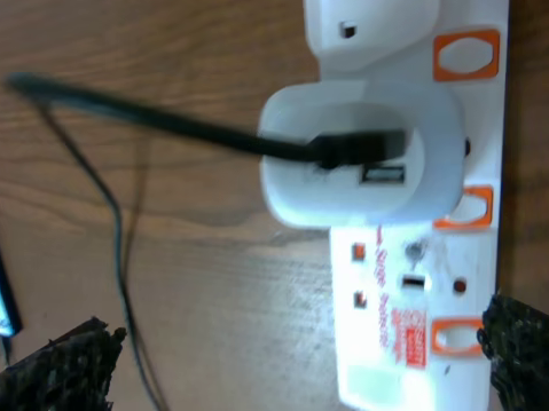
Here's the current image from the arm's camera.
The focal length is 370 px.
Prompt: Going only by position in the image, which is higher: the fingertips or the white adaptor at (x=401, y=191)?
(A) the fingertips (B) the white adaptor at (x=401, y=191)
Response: B

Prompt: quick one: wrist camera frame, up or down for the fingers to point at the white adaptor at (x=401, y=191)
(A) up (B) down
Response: A

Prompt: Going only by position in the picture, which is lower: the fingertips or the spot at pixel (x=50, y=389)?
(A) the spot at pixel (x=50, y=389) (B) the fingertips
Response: A

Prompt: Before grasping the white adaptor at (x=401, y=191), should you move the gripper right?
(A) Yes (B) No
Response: A

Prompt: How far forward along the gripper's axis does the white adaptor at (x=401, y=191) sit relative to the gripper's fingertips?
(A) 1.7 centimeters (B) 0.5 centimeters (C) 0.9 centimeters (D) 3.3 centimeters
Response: D

